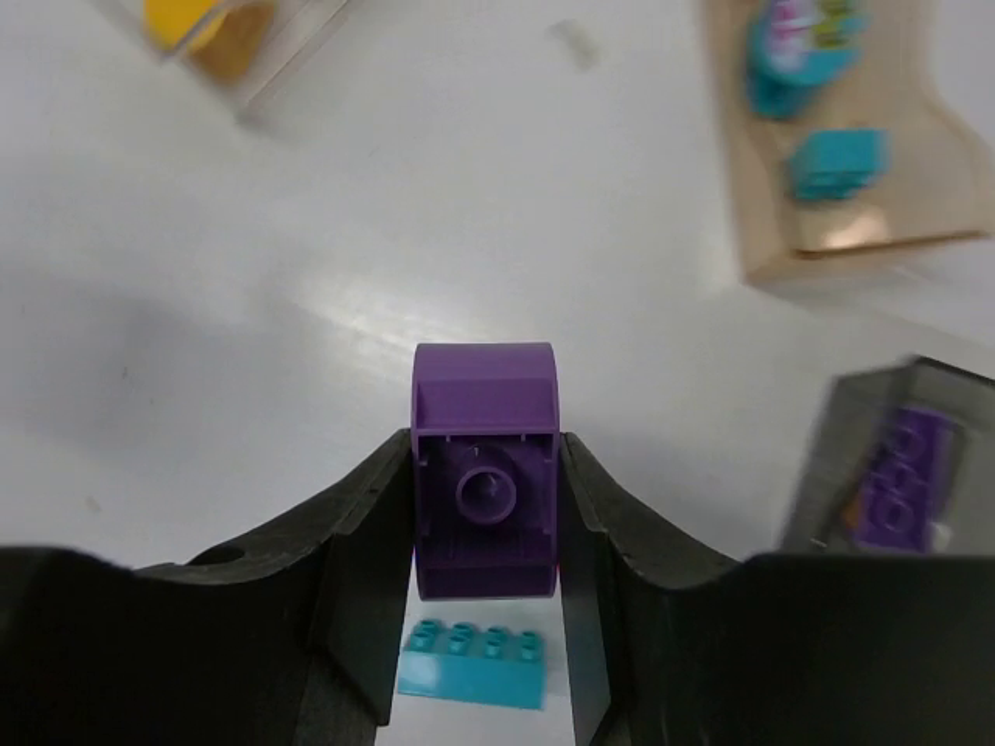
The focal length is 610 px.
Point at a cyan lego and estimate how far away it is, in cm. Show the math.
Position in the image: (464, 664)
Edges: (468, 702), (477, 629)
Apparent size = sqrt((477 - 468)**2 + (702 - 629)**2) = 74 px
Actual size ~ 3.1 cm
Distance from the camera = focal length * actual size / apparent size = 610 * 3.1 / 74 = 25.6 cm
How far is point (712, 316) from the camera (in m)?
0.298
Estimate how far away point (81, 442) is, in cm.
30.4
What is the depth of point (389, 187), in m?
0.308
